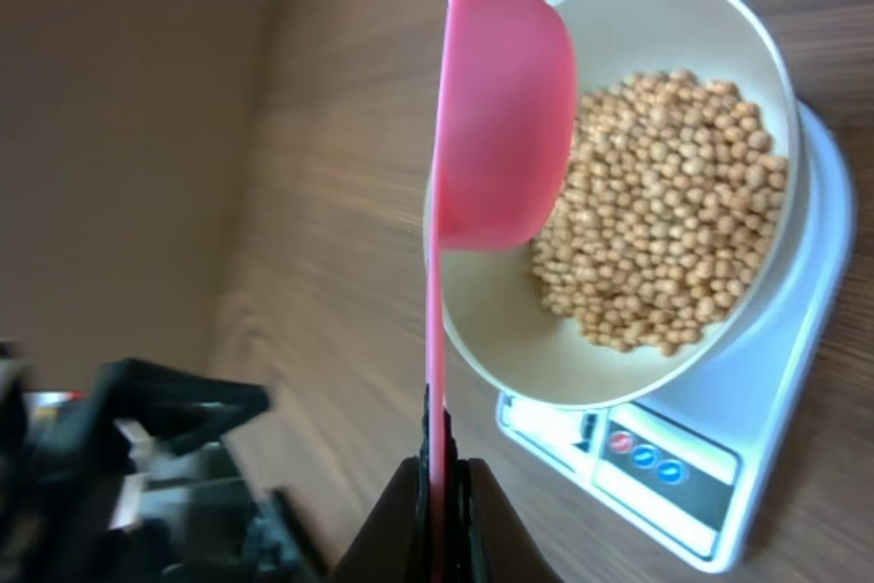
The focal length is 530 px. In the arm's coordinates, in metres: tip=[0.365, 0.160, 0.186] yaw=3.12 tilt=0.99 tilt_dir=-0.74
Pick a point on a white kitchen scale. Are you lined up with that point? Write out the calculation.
White kitchen scale: pixel (669, 454)
Going straight down, the gripper lands at: (781, 421)
Offset right in the picture ≈ -0.050 m
Offset up in the picture ≈ -0.018 m
Picture right, in the arm's axes = (cos(yaw), sin(yaw)) = (cos(3.12), sin(3.12)) = (-1.000, 0.022)
Picture up, in the arm's axes = (-sin(yaw), cos(yaw)) = (-0.022, -1.000)
Move = offset right · picture right + offset up · picture up = -0.050 · (-1.000, 0.022) + (-0.018) · (-0.022, -1.000) = (0.050, 0.017) m
Goal = tip + move = (0.365, 0.160) + (0.050, 0.017) = (0.415, 0.177) m
Distance to move = √(0.050² + 0.017²) = 0.053 m
Lined up (within 0.02 m)? 0.053 ≥ 0.02, so no
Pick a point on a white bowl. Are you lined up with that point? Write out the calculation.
White bowl: pixel (521, 345)
Going straight down, the gripper lands at: (781, 421)
Offset right in the picture ≈ -0.094 m
Offset up in the picture ≈ 0.033 m
Picture right, in the arm's axes = (cos(yaw), sin(yaw)) = (cos(3.12), sin(3.12)) = (-1.000, 0.022)
Picture up, in the arm's axes = (-sin(yaw), cos(yaw)) = (-0.022, -1.000)
Move = offset right · picture right + offset up · picture up = -0.094 · (-1.000, 0.022) + 0.033 · (-0.022, -1.000) = (0.093, -0.035) m
Goal = tip + move = (0.365, 0.160) + (0.093, -0.035) = (0.458, 0.125) m
Distance to move = √(0.093² + (-0.035)²) = 0.099 m
Lined up (within 0.02 m)? 0.099 ≥ 0.02, so no
